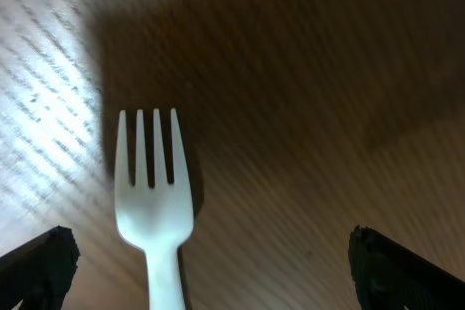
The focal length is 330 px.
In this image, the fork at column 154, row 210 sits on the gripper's left.
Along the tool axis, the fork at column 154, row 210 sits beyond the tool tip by 0.017 m.
